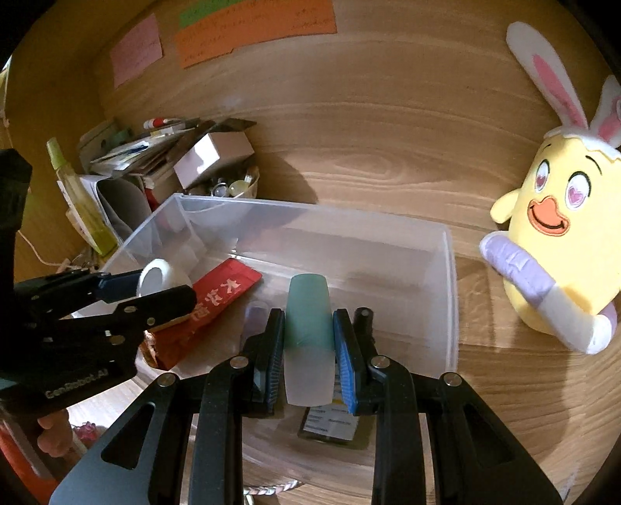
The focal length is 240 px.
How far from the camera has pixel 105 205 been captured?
0.649 ft

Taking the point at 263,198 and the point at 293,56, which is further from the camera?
the point at 263,198

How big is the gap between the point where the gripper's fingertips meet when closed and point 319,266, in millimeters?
93

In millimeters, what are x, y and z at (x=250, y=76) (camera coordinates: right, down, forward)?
(-63, -206, 210)

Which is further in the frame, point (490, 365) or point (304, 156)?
point (304, 156)

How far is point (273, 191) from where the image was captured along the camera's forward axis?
0.317 metres

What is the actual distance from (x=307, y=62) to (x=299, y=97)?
43 mm

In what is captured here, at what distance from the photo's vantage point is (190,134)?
0.217 m

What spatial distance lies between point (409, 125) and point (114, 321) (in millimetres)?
279

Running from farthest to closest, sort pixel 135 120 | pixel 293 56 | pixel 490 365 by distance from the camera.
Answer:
pixel 135 120
pixel 293 56
pixel 490 365

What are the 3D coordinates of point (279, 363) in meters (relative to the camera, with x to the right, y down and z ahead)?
(-0.011, 0.042, 0.089)

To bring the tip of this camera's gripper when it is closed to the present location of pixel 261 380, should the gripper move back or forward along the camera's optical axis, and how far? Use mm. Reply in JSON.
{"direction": "back", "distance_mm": 60}

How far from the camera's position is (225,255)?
25.5cm

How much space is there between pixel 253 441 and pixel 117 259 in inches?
7.27

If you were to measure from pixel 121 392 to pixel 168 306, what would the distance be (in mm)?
142

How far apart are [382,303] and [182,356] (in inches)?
6.90

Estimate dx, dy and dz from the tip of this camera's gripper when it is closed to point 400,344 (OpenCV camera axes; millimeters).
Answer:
(72, 30, 38)

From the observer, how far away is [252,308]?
0.667 ft

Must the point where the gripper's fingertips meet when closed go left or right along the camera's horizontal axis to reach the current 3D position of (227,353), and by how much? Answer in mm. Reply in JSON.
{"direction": "left", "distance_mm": 65}

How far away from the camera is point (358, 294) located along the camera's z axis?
0.205 metres

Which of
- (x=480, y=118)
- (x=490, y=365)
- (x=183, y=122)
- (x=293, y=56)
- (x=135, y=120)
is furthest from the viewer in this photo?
(x=135, y=120)

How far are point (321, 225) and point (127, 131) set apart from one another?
0.422 metres

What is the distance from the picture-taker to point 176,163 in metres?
0.248

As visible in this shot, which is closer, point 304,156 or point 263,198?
point 304,156

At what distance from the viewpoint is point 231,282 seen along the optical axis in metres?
0.218

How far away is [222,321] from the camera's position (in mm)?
199

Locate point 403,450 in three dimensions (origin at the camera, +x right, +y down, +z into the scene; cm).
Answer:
(2.3, 4.5, 3.9)
